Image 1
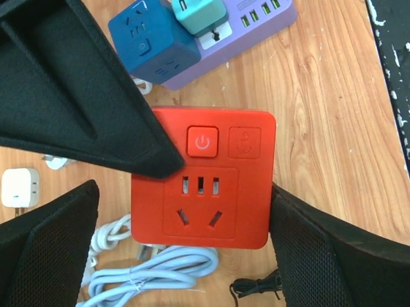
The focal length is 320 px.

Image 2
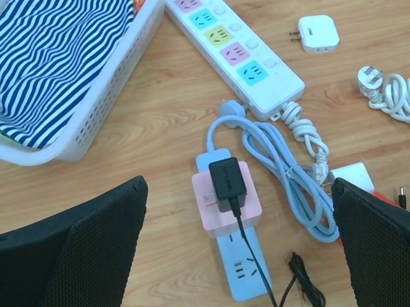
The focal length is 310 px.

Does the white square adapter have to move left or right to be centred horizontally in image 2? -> Left
